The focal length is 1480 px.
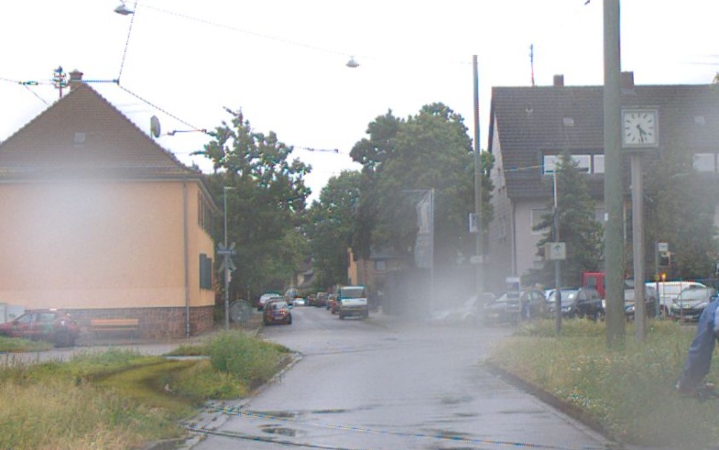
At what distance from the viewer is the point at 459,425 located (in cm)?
1688

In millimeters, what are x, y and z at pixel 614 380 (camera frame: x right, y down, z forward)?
(3206, 1874, 18439)

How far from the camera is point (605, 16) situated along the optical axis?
78.9 ft

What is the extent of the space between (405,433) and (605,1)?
10.9m

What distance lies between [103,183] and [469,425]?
49951 mm

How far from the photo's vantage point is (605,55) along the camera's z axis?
78.7 feet

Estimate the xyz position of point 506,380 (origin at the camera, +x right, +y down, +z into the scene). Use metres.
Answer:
(2.67, 2.69, 26.71)

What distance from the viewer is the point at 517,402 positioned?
20.5 m

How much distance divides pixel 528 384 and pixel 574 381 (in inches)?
162

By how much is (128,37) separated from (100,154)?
197 feet

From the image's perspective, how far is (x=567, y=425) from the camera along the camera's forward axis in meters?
16.5

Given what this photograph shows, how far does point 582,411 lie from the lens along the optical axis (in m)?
17.6

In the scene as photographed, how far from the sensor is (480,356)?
32.6 m

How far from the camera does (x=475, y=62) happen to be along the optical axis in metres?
67.9

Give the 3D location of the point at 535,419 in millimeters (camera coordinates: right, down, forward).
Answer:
(2062, 2174, 17212)

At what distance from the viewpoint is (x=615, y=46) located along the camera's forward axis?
944 inches
